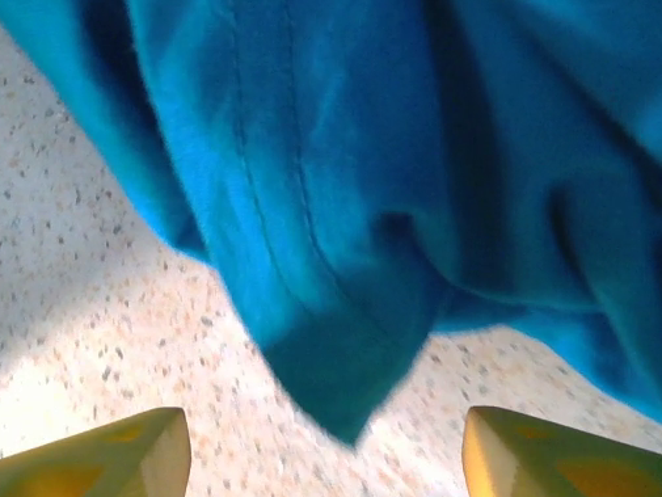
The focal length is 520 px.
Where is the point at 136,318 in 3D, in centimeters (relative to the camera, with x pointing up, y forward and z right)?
(-2.5, 18.2, -7.0)

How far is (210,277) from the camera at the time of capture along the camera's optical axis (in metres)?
0.173

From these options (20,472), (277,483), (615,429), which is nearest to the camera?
(20,472)

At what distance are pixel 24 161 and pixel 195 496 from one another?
0.459ft

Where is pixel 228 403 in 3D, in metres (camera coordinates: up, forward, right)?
(-0.053, 0.174, -0.035)

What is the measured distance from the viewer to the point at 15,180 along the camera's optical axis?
19.4 centimetres

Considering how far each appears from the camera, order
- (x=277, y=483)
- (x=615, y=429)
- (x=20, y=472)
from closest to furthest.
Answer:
(x=20, y=472), (x=615, y=429), (x=277, y=483)

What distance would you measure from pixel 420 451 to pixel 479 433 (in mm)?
79

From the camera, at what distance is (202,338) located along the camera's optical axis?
0.576 feet

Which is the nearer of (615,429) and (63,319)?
(615,429)

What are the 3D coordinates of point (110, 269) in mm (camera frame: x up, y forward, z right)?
(-8, 184, -80)

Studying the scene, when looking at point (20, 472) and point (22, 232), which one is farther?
point (22, 232)

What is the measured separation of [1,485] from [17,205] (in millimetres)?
159

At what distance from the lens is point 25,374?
19.7 cm

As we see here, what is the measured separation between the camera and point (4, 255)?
197 millimetres

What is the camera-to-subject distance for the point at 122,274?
183 millimetres

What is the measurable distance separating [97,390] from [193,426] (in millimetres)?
41

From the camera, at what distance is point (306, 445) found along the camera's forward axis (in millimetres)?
167

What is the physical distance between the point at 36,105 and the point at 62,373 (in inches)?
4.02

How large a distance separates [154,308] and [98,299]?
0.024 meters

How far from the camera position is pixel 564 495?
6.2 centimetres

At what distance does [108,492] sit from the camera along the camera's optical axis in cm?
6.3

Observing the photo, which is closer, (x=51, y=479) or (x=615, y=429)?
(x=51, y=479)
